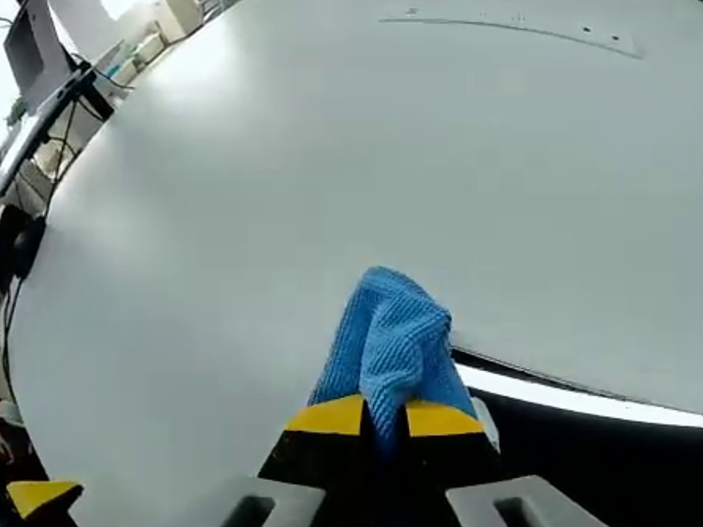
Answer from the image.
depth of point (214, 464)
Options: 0.031 m | 0.141 m | 0.015 m | 0.066 m
0.141 m
Q: distance between point (560, 302) and point (348, 27)?
Options: 0.368 m | 0.138 m | 0.226 m
0.368 m
Based on this photo, what's the distance between point (288, 272) and point (214, 79)?
Options: 0.565 m | 0.319 m
0.319 m
What distance is point (560, 302) from the camera at?
Options: 0.264 m | 0.134 m | 0.519 m | 1.021 m
0.134 m
Okay, point (348, 27) versus point (566, 82): which one's closer to the camera?
Options: point (566, 82) | point (348, 27)
point (566, 82)
Which is farther out, point (288, 272) or point (214, 79)?
Options: point (214, 79) | point (288, 272)
point (214, 79)
